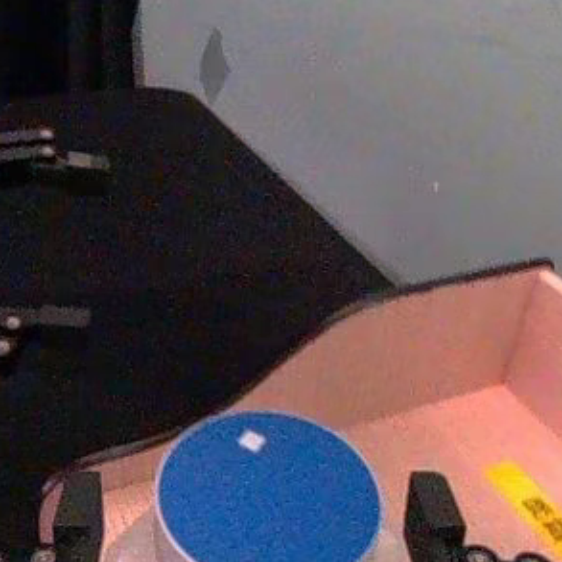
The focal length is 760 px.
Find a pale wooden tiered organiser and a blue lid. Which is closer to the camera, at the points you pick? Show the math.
Pale wooden tiered organiser: pixel (465, 376), depth: about 28.6 cm
Blue lid: pixel (269, 501), depth: about 14.8 cm
Compare the depths: 14.8 < 28.6
Closer to the camera: blue lid
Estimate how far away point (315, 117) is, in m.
0.578
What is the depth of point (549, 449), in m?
0.269
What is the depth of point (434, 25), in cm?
43.3
